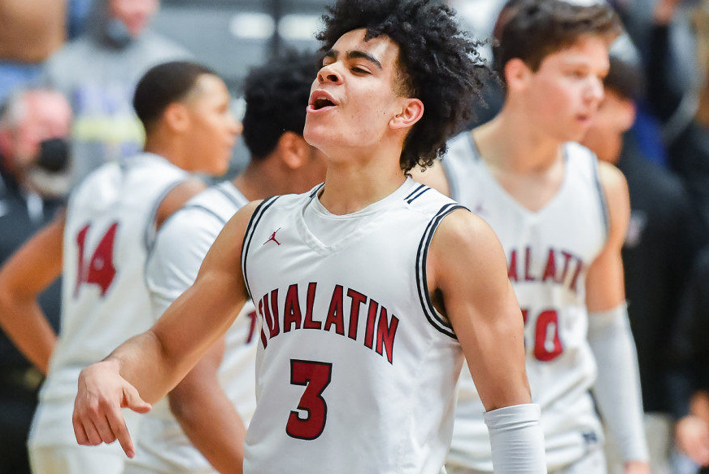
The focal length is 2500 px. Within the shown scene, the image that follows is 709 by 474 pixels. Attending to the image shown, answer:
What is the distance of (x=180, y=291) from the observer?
6.78 meters

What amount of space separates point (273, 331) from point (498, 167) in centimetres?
272

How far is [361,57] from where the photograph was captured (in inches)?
212

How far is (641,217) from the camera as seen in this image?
12.4 meters

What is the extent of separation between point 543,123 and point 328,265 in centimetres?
269

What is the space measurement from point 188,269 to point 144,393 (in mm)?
1486

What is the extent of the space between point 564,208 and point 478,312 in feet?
9.18

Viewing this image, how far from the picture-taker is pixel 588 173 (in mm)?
8026

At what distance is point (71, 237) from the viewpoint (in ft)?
27.4

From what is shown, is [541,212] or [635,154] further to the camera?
[635,154]

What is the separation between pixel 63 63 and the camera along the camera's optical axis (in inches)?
590

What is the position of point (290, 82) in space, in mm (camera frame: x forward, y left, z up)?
(7665, 196, 473)

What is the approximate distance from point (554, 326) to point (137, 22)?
315 inches

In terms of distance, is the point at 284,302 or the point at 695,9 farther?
the point at 695,9

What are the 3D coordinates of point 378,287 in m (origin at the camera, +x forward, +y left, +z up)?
(5.12, -0.05, -0.10)

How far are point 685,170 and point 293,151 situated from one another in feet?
24.1

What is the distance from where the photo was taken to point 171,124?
27.7 feet

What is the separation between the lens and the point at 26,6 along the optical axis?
1560cm

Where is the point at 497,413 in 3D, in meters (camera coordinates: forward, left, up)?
(5.10, -0.29, -0.36)

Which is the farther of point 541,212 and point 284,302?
point 541,212

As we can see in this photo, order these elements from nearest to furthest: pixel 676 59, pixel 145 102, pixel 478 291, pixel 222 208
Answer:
1. pixel 478 291
2. pixel 222 208
3. pixel 145 102
4. pixel 676 59

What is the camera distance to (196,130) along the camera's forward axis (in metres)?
8.42

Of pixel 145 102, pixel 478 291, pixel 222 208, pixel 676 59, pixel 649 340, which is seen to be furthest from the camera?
pixel 676 59
